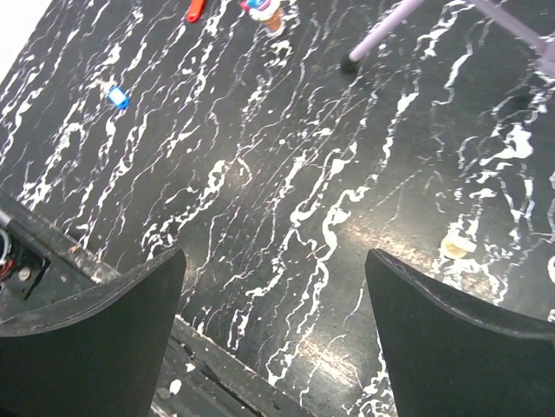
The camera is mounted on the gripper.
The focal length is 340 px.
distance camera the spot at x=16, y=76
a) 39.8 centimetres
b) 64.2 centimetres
b
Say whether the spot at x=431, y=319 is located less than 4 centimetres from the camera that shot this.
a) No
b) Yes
a
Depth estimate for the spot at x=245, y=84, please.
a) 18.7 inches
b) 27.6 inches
a
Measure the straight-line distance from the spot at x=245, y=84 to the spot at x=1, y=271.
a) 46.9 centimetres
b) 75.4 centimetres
a
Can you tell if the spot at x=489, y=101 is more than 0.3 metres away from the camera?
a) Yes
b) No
a
